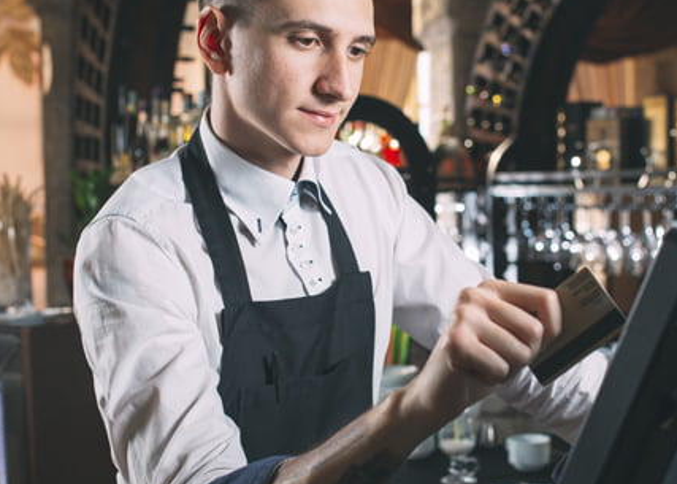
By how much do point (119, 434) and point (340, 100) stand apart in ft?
1.48

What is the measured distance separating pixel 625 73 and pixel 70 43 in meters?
7.69

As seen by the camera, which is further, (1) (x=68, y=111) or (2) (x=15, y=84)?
(2) (x=15, y=84)

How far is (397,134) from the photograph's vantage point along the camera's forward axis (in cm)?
323

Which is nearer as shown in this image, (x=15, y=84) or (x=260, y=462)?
(x=260, y=462)

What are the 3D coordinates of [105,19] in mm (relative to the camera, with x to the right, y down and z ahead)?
(-1193, -1138, 5932)

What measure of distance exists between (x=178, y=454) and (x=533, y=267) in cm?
307

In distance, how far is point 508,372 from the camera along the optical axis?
906 mm

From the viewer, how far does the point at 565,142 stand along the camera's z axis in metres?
4.23

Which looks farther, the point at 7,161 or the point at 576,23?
the point at 7,161

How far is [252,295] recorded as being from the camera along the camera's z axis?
4.92ft

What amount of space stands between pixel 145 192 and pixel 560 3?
4922mm

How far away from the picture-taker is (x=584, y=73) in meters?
12.0

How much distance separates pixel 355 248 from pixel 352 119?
63.3 inches

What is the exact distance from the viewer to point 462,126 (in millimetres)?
6777

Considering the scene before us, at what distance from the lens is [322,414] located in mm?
1524

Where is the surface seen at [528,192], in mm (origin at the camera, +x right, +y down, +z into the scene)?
(644, -166, 3887)

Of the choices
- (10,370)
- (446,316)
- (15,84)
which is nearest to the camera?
(446,316)

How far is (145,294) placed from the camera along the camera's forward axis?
1.30 metres

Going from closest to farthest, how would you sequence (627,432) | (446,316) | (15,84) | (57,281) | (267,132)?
(627,432), (267,132), (446,316), (57,281), (15,84)

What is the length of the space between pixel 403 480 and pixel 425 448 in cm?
17

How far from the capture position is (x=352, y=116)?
10.4 feet

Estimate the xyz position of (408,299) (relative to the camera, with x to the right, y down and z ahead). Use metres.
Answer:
(0.11, 0.09, 1.75)
